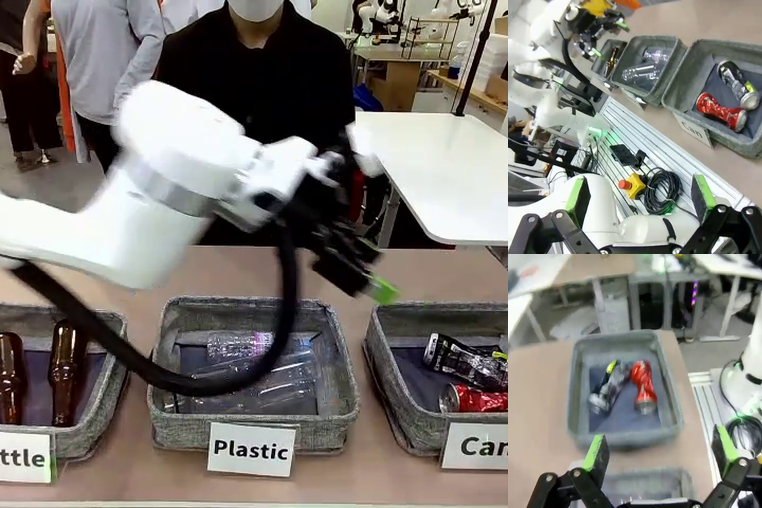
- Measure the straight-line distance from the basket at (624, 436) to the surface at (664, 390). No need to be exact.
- 0.18 meters.
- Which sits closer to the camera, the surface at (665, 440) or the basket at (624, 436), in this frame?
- The basket at (624, 436).
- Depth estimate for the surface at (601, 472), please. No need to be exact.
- 0.11 meters.
